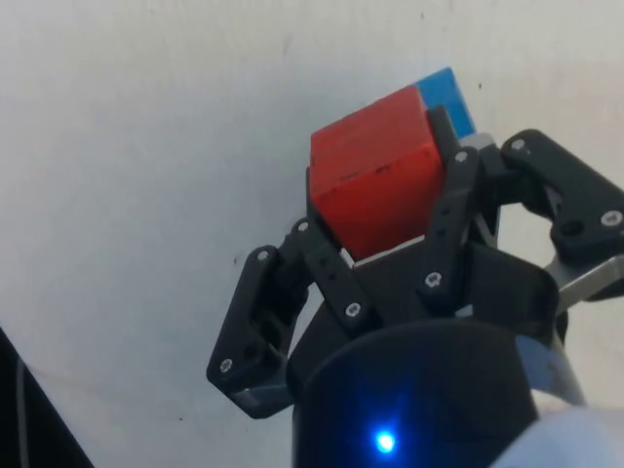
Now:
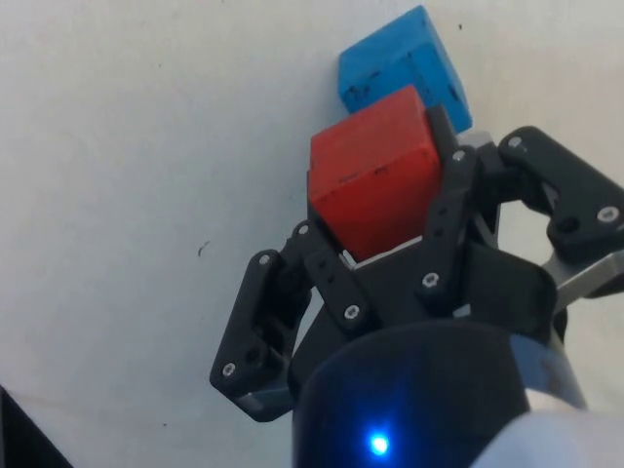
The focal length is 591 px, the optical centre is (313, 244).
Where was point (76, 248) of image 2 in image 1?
[122, 243]
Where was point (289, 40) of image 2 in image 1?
[336, 84]
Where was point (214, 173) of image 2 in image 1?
[256, 188]
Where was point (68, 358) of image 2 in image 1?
[95, 343]
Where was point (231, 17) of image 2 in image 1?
[290, 61]
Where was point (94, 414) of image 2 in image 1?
[109, 398]
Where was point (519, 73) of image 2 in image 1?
[523, 129]
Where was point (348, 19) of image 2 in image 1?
[387, 73]
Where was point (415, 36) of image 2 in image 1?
[445, 94]
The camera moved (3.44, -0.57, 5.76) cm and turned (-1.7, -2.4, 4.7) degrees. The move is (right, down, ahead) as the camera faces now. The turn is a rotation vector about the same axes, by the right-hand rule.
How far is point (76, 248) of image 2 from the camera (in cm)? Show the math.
Match in image 1: (122, 243)
Lens distortion: small
Without the rotation = (122, 243) rotated by (1.7, 2.4, -4.7) degrees = (149, 240)
Disparity in x = 149 − 76 = 73 px
Pixels from centre = 149 − 313 = -164 px
Depth = (focal length × move right − pixels from centre × move ahead) ÷ disparity = (591 × 3.44 − (-164) × 5.76) ÷ 73 = (2033.04 − (-944.64)) ÷ 73 = 2977.68 ÷ 73 = 40.8 cm
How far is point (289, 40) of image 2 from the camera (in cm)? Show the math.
Match in image 1: (336, 84)
Lens distortion: small
Without the rotation = (336, 84) rotated by (1.7, 2.4, -4.7) degrees = (347, 62)
Disparity in x = 347 − 289 = 58 px
Pixels from centre = 347 − 313 = 34 px
Depth = (focal length × move right − pixels from centre × move ahead) ÷ disparity = (591 × 3.44 − 34 × 5.76) ÷ 58 = (2033.04 − 195.84) ÷ 58 = 1837.2 ÷ 58 = 31.7 cm
